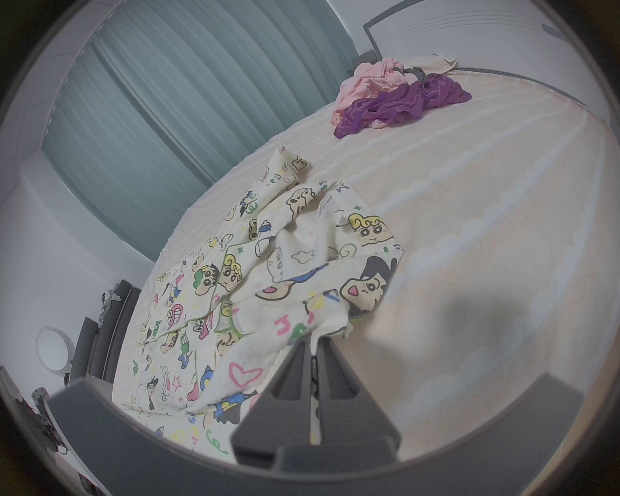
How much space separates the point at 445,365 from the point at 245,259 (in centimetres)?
21.3

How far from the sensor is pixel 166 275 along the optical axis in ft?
1.338

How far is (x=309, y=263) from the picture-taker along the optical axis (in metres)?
0.150

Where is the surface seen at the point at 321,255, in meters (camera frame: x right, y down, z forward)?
(0.010, 0.006, 0.144)

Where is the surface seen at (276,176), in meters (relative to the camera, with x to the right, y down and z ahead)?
(-0.049, -0.106, 0.231)

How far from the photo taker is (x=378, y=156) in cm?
22.1

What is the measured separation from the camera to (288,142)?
1.979 ft

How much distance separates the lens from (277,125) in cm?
120.0

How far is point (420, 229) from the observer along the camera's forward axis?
0.407 ft

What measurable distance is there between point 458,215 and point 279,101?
155.5cm

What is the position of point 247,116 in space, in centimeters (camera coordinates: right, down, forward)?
(-50.6, -108.1, 109.8)

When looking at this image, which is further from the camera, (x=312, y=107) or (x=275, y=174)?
(x=312, y=107)

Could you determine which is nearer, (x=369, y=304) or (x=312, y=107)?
(x=369, y=304)

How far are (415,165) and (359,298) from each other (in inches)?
7.04

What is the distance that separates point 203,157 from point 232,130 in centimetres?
35.6

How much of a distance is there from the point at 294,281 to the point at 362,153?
0.797 feet

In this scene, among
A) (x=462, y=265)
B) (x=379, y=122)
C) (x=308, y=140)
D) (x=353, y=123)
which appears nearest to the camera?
(x=462, y=265)

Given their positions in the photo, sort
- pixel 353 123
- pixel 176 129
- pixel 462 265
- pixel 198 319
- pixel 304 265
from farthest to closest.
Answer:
pixel 176 129
pixel 353 123
pixel 198 319
pixel 304 265
pixel 462 265

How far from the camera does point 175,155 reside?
113.8 centimetres

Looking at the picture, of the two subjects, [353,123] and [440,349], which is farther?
[353,123]

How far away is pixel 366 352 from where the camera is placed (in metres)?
0.093

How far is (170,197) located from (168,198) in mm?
36

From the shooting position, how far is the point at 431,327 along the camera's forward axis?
0.267ft
